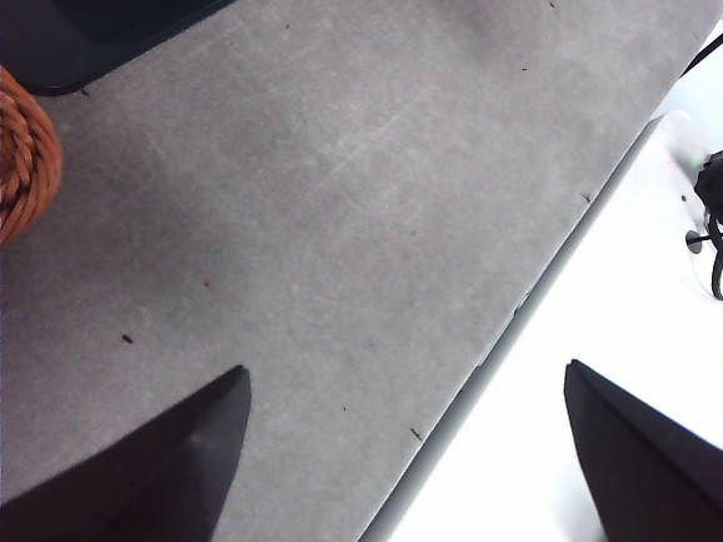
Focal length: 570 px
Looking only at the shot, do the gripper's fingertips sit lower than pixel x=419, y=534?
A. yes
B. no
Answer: B
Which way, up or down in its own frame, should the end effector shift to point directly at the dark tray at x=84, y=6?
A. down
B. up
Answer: B
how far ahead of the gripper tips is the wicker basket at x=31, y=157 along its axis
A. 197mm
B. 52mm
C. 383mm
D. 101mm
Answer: D
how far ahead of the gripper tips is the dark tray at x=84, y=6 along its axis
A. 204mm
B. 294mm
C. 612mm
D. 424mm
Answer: A
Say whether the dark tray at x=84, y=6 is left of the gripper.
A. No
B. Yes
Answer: B
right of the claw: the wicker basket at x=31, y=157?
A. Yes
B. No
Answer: B
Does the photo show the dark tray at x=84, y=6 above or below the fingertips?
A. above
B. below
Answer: A
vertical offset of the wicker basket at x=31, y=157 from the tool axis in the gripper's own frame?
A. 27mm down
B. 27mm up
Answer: B
